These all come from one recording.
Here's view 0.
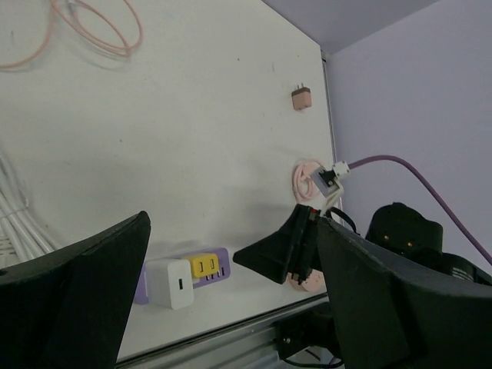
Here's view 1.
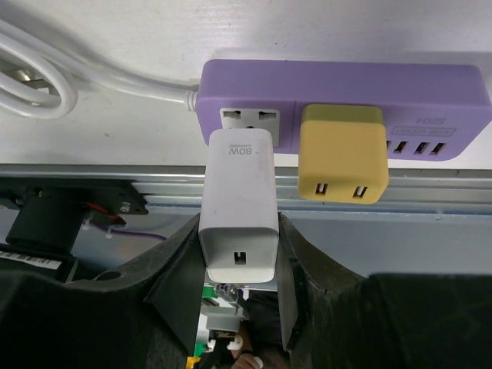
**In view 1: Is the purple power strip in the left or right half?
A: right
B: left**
A

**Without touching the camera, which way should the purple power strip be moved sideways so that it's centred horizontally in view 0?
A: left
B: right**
B

